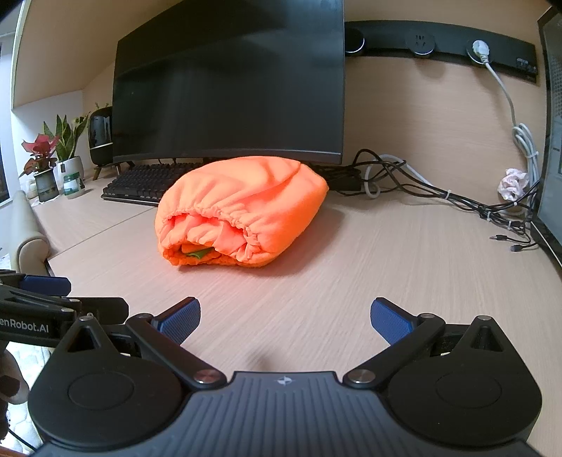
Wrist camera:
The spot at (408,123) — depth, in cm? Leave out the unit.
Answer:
44.3
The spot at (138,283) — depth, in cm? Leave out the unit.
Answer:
28.2
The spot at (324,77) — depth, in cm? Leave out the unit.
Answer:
30.5
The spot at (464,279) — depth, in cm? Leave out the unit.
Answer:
25.3
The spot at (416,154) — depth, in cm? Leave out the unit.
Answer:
46.1
